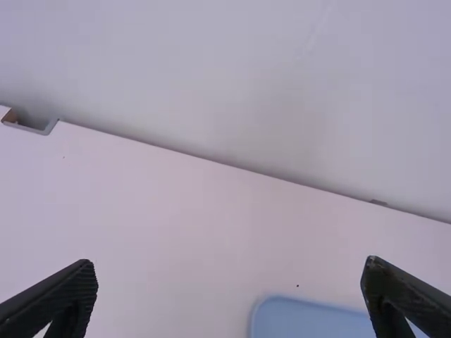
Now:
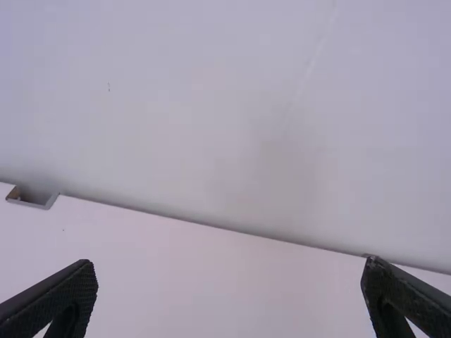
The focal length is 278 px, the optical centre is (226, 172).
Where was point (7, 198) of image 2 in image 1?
[3, 121]
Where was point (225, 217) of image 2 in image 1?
[233, 154]
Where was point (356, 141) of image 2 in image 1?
[388, 71]
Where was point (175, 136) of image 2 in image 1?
[184, 56]
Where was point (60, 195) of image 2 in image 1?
[59, 121]
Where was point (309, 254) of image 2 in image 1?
[317, 196]
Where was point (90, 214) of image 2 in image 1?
[92, 142]
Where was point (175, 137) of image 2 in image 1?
[184, 57]
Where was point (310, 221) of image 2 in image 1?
[322, 162]
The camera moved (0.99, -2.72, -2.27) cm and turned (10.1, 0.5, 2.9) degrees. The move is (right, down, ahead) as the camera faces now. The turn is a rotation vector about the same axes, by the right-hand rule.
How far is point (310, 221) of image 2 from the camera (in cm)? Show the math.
Same point in image 1: (322, 162)
Lens distortion: small
With the camera's turn undone = (322, 162) rotated by (-10.1, -0.5, -2.9) degrees = (321, 206)
Disparity in y = 206 − 221 = -15 px
Pixels from centre = 206 − 172 = 34 px
Depth = (focal length × move down − pixels from centre × move ahead) ÷ disparity = (278 × (-2.72) − 34 × (-2.27)) ÷ (-15) = (-756.16 − (-77.18)) ÷ (-15) = -678.98 ÷ (-15) = 45.3 cm
